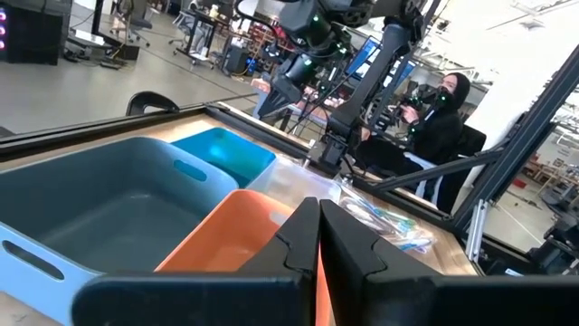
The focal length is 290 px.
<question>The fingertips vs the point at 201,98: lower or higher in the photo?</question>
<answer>Lower</answer>
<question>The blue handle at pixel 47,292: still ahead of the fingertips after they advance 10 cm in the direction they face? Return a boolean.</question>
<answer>False</answer>
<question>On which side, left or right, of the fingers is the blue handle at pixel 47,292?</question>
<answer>Left</answer>
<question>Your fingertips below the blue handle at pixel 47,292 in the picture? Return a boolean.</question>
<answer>False</answer>
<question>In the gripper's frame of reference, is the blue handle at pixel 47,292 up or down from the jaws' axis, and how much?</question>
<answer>Down by 9.7 cm</answer>
